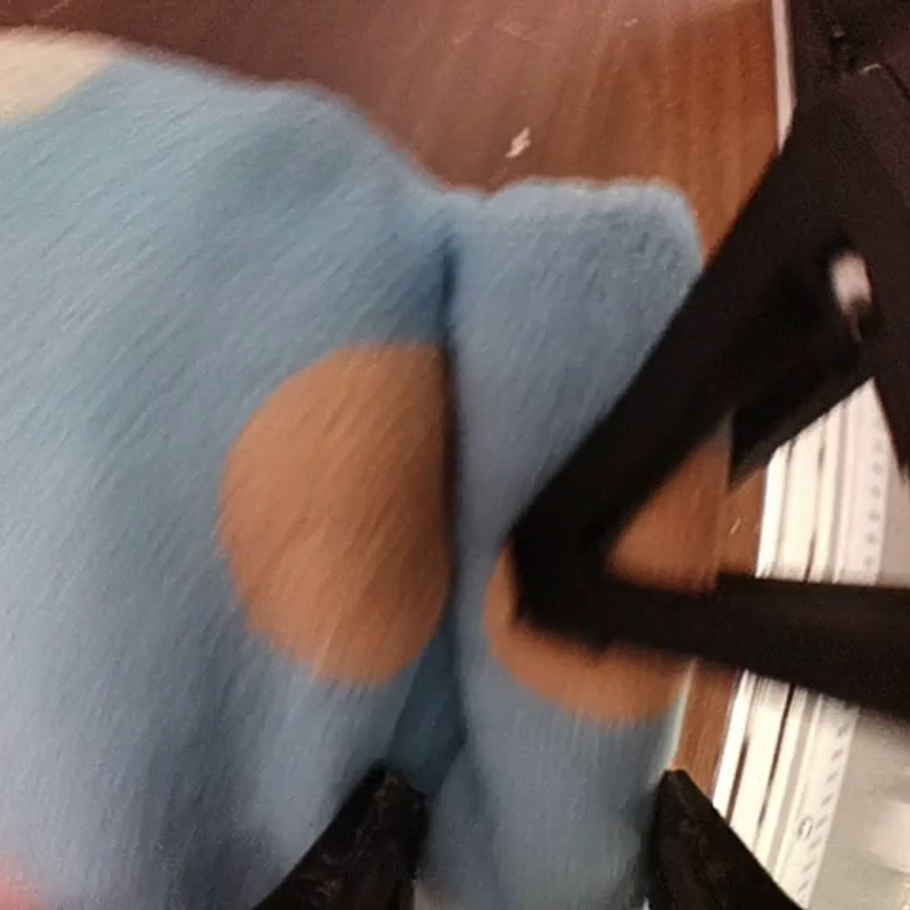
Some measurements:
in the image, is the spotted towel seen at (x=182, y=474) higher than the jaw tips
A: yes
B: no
A
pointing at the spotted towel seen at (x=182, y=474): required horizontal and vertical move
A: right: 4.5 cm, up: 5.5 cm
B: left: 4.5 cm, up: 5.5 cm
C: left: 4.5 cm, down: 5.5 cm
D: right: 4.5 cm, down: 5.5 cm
B
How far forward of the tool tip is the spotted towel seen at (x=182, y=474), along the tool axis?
0.6 cm
